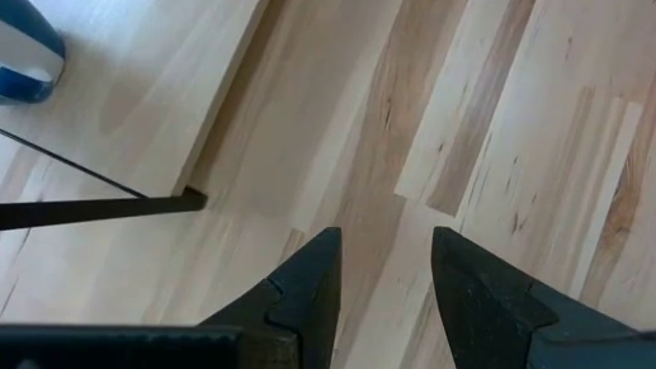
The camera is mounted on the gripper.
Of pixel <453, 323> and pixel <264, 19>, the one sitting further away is pixel <264, 19>.
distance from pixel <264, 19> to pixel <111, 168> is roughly 5.9 in
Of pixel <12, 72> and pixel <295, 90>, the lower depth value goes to pixel <12, 72>.
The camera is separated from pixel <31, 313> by 12.5 in.
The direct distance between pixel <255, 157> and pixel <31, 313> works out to 8.0 in.
